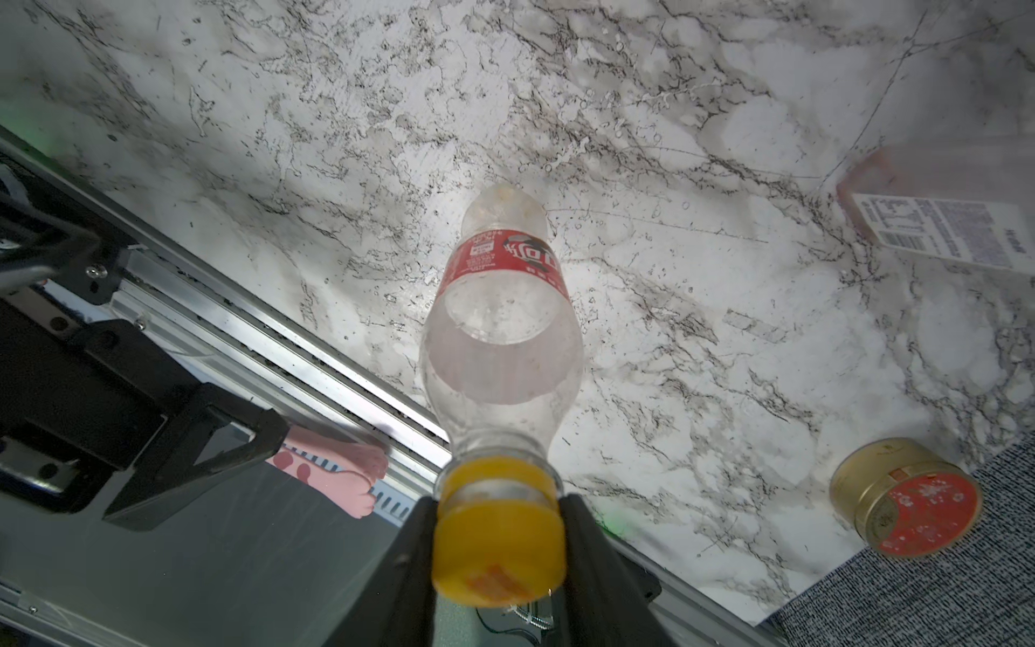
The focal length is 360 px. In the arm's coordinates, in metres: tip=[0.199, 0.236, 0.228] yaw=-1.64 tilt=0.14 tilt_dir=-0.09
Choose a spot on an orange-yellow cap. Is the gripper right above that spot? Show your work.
Orange-yellow cap: pixel (499, 549)
Going straight down, the gripper lands at: (506, 520)
Error right in the image: about -0.001 m
Error up in the image: about 0.016 m, after correcting for the viewing angle (in raw pixels, the point is below the landing spot)
Image right, in the arm's axes = (cos(yaw), sin(yaw)) = (cos(-1.64), sin(-1.64)) = (-0.069, -0.998)
Image up, in the arm's axes = (-sin(yaw), cos(yaw)) = (0.998, -0.069)
Move = error right * image right + error up * image up = -0.001 * (-0.069, -0.998) + 0.016 * (0.998, -0.069) = (0.016, 0.000) m
New position = tip + move = (0.199, 0.236) + (0.016, 0.000) = (0.215, 0.236) m
Length of the move = sqrt(0.016^2 + 0.000^2) = 0.016 m
Lined up (within 0.02 m)? 0.016 < 0.02, so yes
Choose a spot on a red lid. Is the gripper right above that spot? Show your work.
Red lid: pixel (904, 499)
Going straight down, the gripper lands at: (506, 520)
Error right in the image: about 0.350 m
Error up in the image: about -0.163 m, after correcting for the viewing angle (in raw pixels, the point is above the landing spot)
Image right, in the arm's axes = (cos(yaw), sin(yaw)) = (cos(-1.64), sin(-1.64)) = (-0.069, -0.998)
Image up, in the arm's axes = (-sin(yaw), cos(yaw)) = (0.998, -0.069)
Move = error right * image right + error up * image up = 0.350 * (-0.069, -0.998) + (-0.163) * (0.998, -0.069) = (-0.187, -0.338) m
New position = tip + move = (0.199, 0.236) + (-0.187, -0.338) = (0.012, -0.102) m
Length of the move = sqrt((-0.187)^2 + (-0.338)^2) = 0.386 m
Lined up (within 0.02 m)? 0.386 >= 0.02, so no
